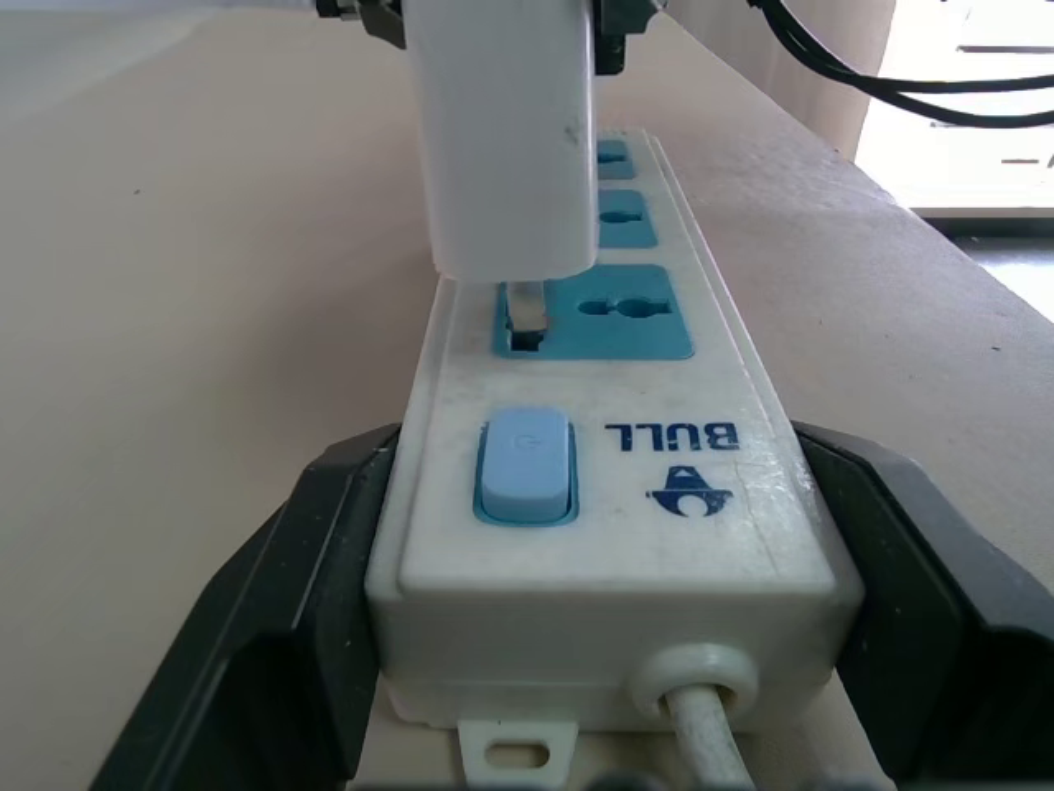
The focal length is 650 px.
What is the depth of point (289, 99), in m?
0.335
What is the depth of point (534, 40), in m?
0.072
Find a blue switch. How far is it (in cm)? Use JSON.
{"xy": [524, 465], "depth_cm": 8.2}
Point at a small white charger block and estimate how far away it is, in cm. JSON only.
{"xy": [700, 567], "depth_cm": 7.4}
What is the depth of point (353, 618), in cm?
7.1
